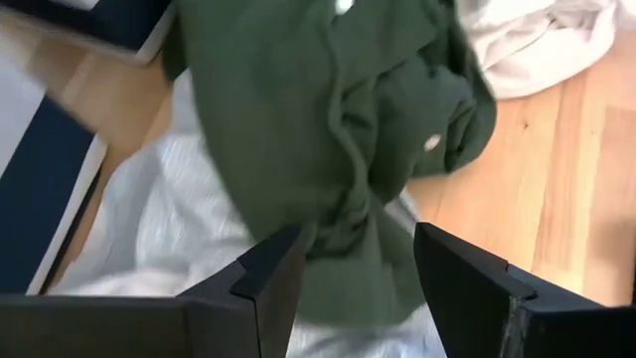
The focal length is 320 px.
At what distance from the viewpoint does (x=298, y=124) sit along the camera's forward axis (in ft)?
0.715

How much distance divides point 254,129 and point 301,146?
1.32 inches

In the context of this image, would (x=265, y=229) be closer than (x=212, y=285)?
No

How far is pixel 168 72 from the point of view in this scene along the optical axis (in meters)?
0.319

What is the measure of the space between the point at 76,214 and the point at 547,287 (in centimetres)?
33.4

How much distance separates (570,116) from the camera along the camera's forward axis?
32.6 cm

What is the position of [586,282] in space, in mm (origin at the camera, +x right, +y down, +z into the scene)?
(243, 92, 291)

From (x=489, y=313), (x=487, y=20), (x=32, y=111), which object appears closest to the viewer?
(x=489, y=313)

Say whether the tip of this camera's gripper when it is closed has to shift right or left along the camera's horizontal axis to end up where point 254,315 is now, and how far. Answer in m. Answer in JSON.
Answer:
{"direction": "left", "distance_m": 0.023}

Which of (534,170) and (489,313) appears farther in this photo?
(534,170)

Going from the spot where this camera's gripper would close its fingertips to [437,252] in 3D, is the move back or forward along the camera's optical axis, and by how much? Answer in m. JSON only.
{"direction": "back", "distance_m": 0.025}

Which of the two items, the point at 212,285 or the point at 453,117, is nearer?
the point at 212,285

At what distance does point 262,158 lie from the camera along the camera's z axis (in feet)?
0.713

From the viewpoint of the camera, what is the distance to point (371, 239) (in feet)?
0.689

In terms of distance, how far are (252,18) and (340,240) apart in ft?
0.533

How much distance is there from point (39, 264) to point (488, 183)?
391 mm

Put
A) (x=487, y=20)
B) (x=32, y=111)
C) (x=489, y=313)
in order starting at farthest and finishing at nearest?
(x=487, y=20) > (x=32, y=111) > (x=489, y=313)

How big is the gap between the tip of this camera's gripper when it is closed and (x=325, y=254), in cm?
9.5

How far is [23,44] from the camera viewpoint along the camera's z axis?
0.322m

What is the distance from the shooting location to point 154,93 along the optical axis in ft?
1.046

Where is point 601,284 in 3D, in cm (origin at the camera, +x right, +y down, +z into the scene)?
(25.7, 9.4, 29.1)

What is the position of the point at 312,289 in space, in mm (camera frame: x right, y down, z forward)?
(-5, 59, 177)

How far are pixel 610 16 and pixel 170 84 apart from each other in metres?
0.437

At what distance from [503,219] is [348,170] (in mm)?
182

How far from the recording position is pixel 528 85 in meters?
0.323

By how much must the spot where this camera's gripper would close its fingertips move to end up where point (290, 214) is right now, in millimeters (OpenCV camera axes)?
(-30, 2, 103)

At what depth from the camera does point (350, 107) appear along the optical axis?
0.723 ft
